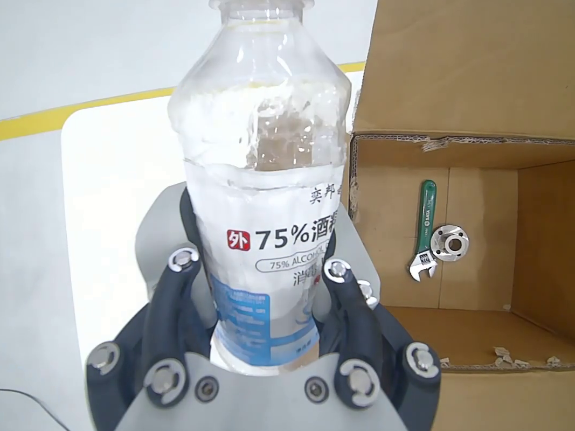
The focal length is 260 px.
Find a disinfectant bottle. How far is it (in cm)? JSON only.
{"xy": [261, 137], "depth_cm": 7.3}
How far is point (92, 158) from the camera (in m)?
0.456
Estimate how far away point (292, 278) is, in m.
0.094
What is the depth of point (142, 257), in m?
0.097
